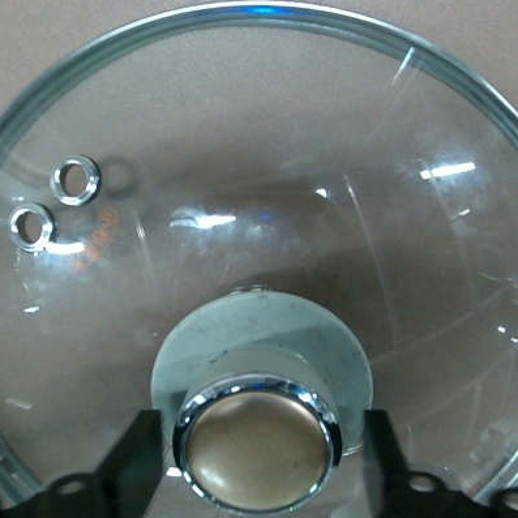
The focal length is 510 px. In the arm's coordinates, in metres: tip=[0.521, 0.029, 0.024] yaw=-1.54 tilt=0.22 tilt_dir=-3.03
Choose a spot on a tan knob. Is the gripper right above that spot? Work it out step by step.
Tan knob: pixel (260, 448)
Going straight down, the gripper lands at: (262, 433)
Error right in the picture ≈ 0.002 m
Error up in the picture ≈ 0.024 m, after correcting for the viewing angle (in raw pixels, the point is below the landing spot)
Picture right, in the arm's axes = (cos(yaw), sin(yaw)) = (cos(-1.54), sin(-1.54)) = (0.031, -1.000)
Picture up, in the arm's axes = (-sin(yaw), cos(yaw)) = (1.000, 0.031)
Move = error right × picture right + error up × picture up = 0.002 × (0.031, -1.000) + 0.024 × (1.000, 0.031) = (0.024, -0.001) m
New position = tip + move = (0.521, 0.029) + (0.024, -0.001) = (0.545, 0.028) m
Distance to move = √(0.024² + (-0.001)²) = 0.024 m
Lined up (within 0.02 m)? 0.024 ≥ 0.02, so no
